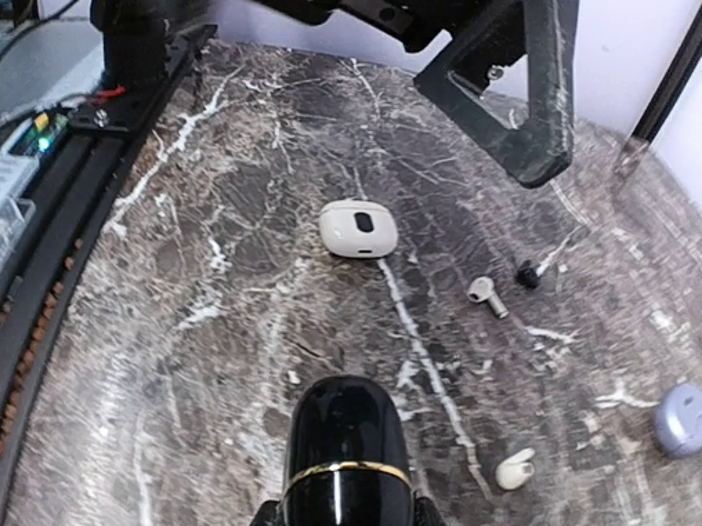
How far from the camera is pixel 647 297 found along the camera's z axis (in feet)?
1.236

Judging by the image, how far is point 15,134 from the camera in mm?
335

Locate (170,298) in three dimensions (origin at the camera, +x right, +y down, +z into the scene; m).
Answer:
(-0.107, 0.021, 0.266)

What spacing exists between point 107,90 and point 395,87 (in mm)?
327

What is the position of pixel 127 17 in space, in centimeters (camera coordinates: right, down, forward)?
(-18.8, -21.1, 33.6)

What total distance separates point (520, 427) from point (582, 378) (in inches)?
2.82

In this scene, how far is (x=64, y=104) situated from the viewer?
0.376 meters

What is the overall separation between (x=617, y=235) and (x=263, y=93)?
39.3 centimetres

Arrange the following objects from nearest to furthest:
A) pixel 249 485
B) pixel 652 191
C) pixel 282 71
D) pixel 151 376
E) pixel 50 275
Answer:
pixel 249 485 → pixel 151 376 → pixel 50 275 → pixel 282 71 → pixel 652 191

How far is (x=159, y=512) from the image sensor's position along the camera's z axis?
0.598ft

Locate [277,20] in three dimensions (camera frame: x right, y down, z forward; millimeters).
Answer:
(-97, -324, 570)

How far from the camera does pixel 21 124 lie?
346mm

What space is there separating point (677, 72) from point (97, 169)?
83.0cm

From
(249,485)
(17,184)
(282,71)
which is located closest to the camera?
(249,485)

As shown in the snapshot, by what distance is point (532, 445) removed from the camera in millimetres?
251

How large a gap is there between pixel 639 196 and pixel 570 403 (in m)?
0.371

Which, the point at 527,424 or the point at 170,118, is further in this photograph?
the point at 170,118

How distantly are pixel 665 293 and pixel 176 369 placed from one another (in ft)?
1.406

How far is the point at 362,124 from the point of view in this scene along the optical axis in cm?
45.7

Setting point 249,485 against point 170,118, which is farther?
point 170,118

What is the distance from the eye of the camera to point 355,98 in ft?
1.628

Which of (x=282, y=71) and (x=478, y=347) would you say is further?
(x=282, y=71)

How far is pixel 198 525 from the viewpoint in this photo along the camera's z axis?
184 millimetres
